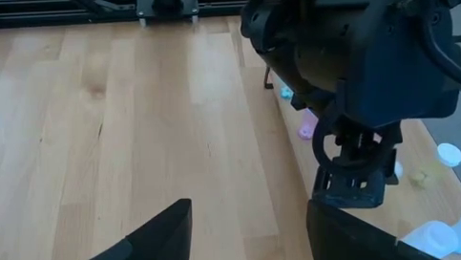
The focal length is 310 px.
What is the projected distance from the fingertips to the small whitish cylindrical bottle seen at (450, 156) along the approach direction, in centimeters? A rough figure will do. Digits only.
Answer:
22
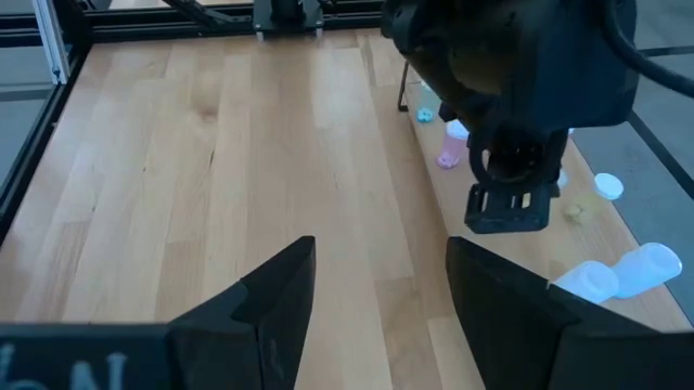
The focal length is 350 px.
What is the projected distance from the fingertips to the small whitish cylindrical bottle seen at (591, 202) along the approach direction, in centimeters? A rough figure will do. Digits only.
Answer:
24
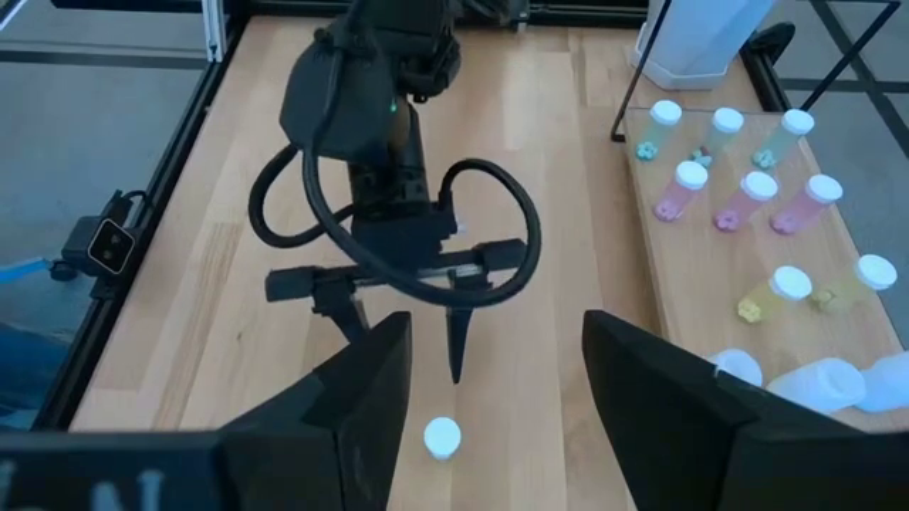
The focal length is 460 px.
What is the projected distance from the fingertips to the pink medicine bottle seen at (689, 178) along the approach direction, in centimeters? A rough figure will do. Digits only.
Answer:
30
